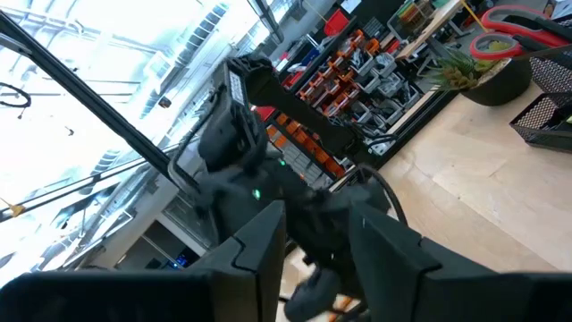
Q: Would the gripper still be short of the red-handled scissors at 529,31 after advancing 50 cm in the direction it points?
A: Nope
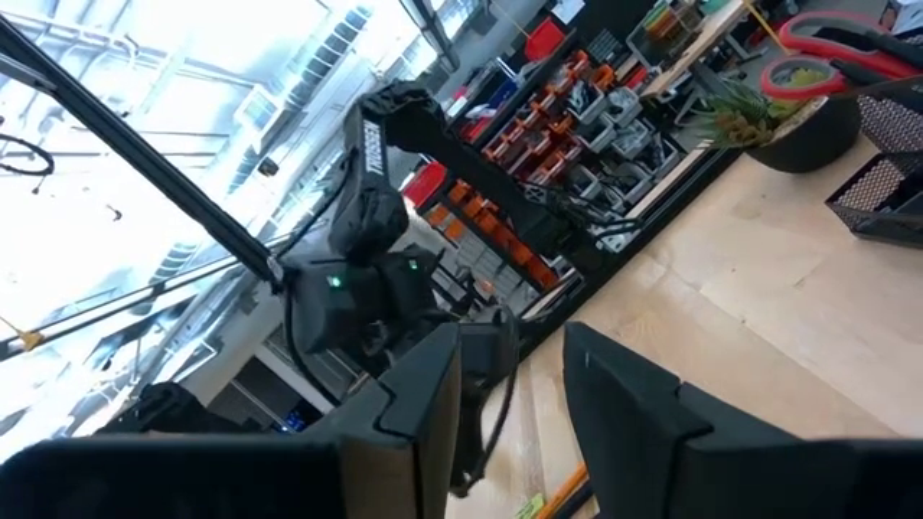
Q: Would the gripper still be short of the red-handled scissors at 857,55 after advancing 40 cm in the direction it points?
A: Nope
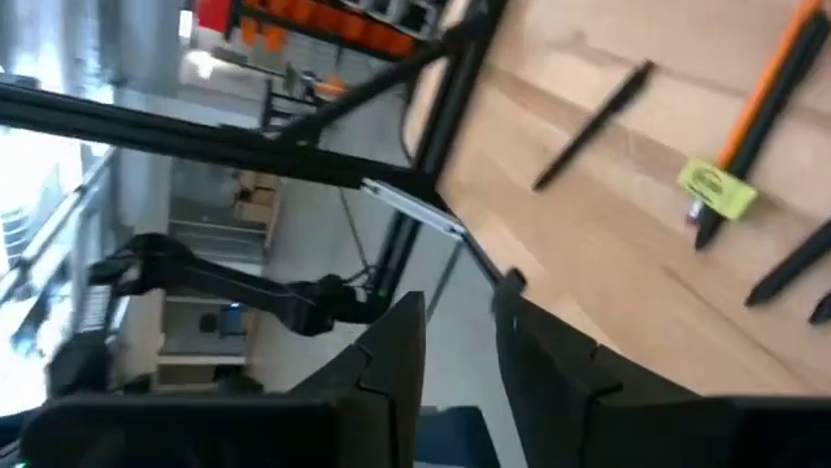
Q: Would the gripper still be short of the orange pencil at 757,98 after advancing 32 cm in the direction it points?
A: Nope
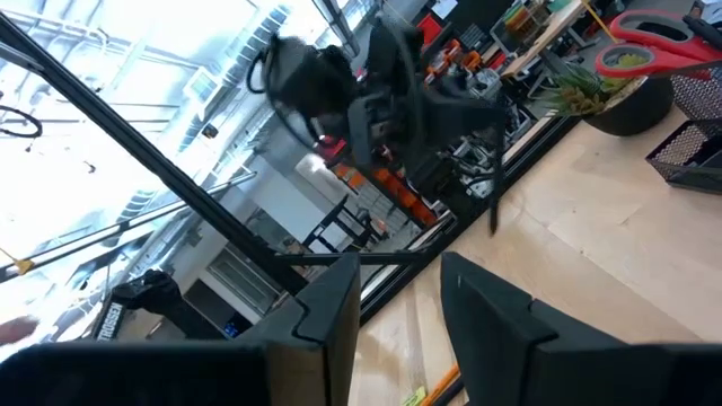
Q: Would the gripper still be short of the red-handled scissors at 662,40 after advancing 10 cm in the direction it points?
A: Yep
